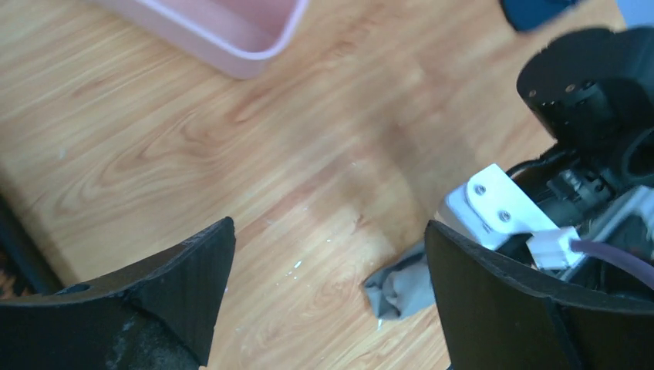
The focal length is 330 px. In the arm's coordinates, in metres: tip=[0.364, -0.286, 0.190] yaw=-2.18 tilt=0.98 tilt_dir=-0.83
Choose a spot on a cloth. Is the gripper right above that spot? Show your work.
Cloth: pixel (398, 288)
Where the gripper would land: (273, 214)
Gap right in the picture ≈ 0.119 m
Gap up in the picture ≈ -0.071 m
Picture right, in the arm's axes = (cos(yaw), sin(yaw)) = (cos(-2.18), sin(-2.18)) = (-0.572, -0.820)
Picture up, in the arm's axes = (-sin(yaw), cos(yaw)) = (0.820, -0.572)
Move = gap right * picture right + gap up * picture up = 0.119 * (-0.572, -0.820) + (-0.071) * (0.820, -0.572) = (-0.126, -0.057) m
Goal = tip + move = (0.364, -0.286) + (-0.126, -0.057) = (0.238, -0.343) m
Distance to move = sqrt((-0.126)^2 + (-0.057)^2) = 0.138 m
Lined up (within 0.02 m)? 0.138 >= 0.02, so no
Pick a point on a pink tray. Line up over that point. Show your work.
Pink tray: pixel (234, 32)
Where the gripper would land: (273, 214)
Gap right in the picture ≈ -0.041 m
Gap up in the picture ≈ 0.168 m
Picture right, in the arm's axes = (cos(yaw), sin(yaw)) = (cos(-2.18), sin(-2.18)) = (-0.572, -0.820)
Picture up, in the arm's axes = (-sin(yaw), cos(yaw)) = (0.820, -0.572)
Move = gap right * picture right + gap up * picture up = -0.041 * (-0.572, -0.820) + 0.168 * (0.820, -0.572) = (0.161, -0.062) m
Goal = tip + move = (0.364, -0.286) + (0.161, -0.062) = (0.525, -0.348) m
Distance to move = sqrt(0.161^2 + (-0.062)^2) = 0.173 m
Lined up already (within 0.02 m)? 0.173 >= 0.02, so no
